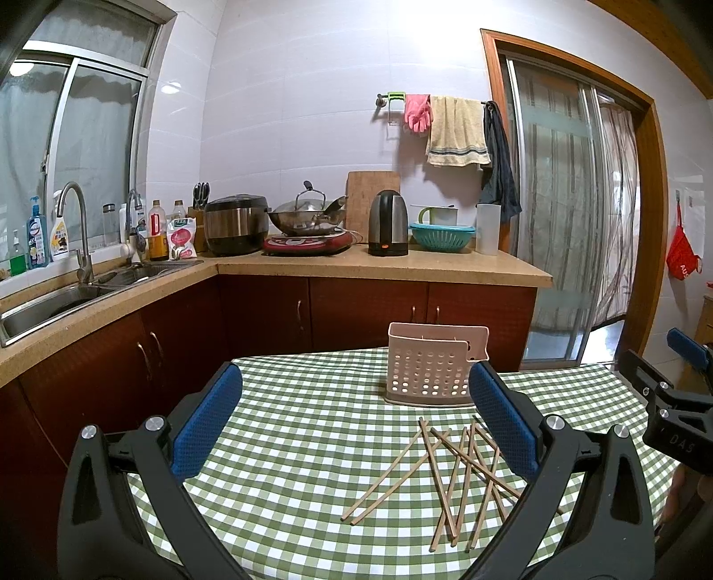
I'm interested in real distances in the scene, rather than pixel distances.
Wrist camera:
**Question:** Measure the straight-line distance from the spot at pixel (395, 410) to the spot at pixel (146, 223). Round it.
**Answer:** 1.24 m

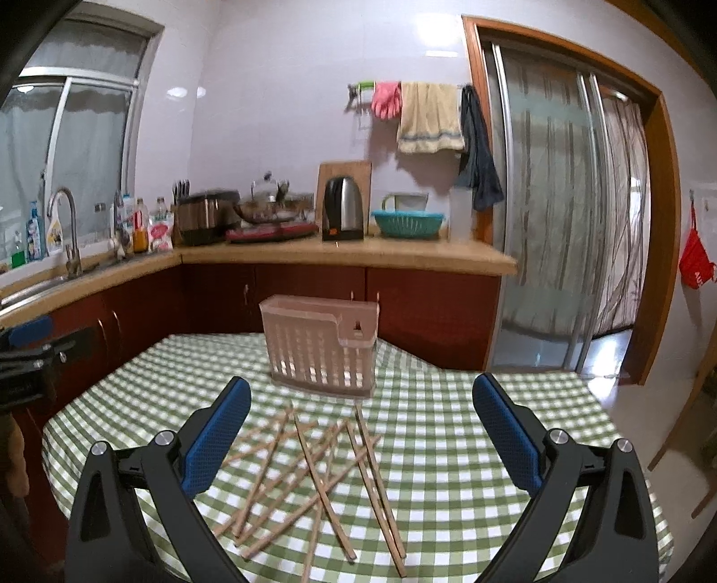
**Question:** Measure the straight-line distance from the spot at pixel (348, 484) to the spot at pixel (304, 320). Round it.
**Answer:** 0.24 m

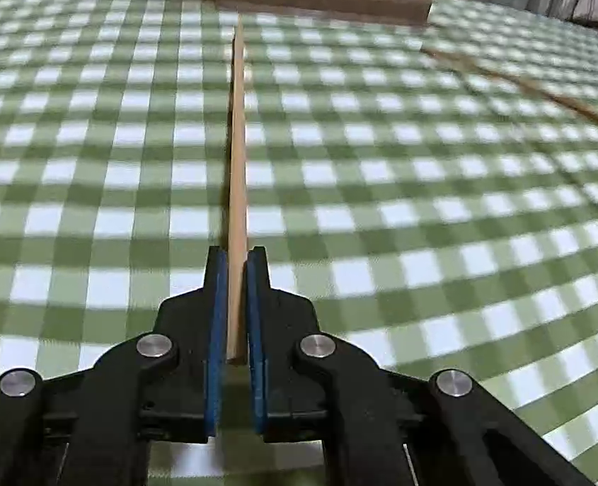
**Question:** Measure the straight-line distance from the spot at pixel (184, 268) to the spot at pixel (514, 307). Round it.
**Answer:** 0.13 m

